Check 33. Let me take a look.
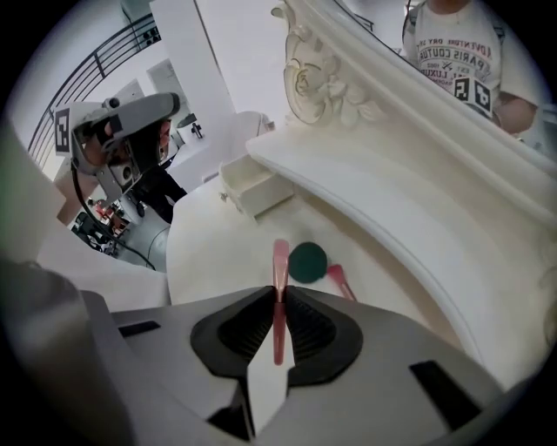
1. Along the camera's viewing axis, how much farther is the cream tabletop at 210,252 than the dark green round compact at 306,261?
59 mm
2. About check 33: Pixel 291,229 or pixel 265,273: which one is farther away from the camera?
pixel 291,229
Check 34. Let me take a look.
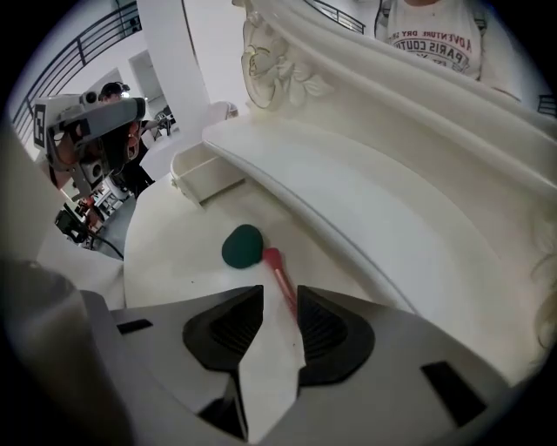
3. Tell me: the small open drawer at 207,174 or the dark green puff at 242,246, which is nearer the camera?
the dark green puff
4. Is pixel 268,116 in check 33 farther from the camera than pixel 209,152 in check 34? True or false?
true
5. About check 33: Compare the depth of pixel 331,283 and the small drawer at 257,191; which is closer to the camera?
pixel 331,283
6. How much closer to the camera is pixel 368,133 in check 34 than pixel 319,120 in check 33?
95 mm
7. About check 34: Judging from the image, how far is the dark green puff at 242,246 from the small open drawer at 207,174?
131 mm
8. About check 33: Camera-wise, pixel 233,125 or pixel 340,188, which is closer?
pixel 340,188
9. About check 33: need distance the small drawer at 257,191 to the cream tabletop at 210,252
147 mm
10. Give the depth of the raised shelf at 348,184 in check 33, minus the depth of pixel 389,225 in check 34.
62 mm
